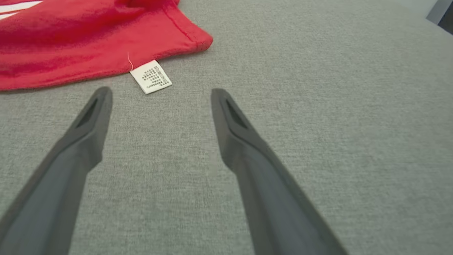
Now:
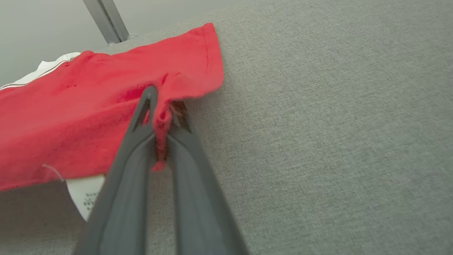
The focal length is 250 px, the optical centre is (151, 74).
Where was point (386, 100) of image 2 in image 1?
[393, 115]
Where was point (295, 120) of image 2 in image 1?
[300, 109]
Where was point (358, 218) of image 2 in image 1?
[352, 223]
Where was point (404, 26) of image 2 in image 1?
[415, 55]
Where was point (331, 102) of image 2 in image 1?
[339, 102]
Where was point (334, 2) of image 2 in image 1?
[351, 15]
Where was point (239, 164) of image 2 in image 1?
hidden
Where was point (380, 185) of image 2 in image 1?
[379, 195]
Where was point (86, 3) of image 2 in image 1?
out of view
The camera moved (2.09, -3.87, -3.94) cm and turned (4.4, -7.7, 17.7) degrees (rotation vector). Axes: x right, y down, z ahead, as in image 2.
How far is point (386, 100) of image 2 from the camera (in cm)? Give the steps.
Match in image 1: (393, 115)
Lens distortion: too large to triangulate
Depth by eye ~ 20.0 cm
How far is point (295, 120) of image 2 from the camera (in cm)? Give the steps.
Match in image 1: (300, 109)
Lens distortion: small
With the camera's turn undone = (300, 109) rotated by (-4.4, 7.7, -17.7) degrees = (358, 75)
Parallax in x = 358 - 295 = 63 px
Pixels from centre = 358 - 151 = 207 px
Depth = (focal length * move right - pixels from centre * move ahead) / parallax = (250 * 2.09 - 207 * (-3.94)) / 63 = (522.5 - (-815.58)) / 63 = 1338.08 / 63 = 21.2 cm
